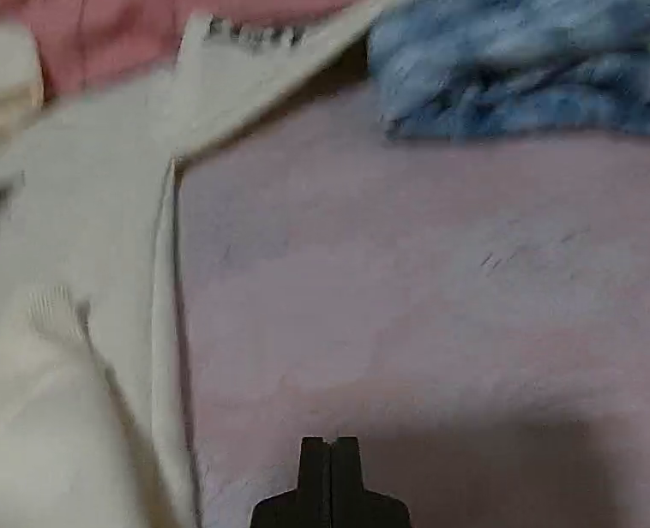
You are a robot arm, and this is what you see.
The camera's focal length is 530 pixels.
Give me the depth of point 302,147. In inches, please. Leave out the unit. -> 12.2
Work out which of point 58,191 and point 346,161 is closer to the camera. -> point 346,161
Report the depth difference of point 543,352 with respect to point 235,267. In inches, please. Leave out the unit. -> -2.9
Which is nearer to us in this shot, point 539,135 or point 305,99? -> point 539,135
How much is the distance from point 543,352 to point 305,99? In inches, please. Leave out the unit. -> 10.8
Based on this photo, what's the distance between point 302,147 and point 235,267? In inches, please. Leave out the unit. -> 4.4
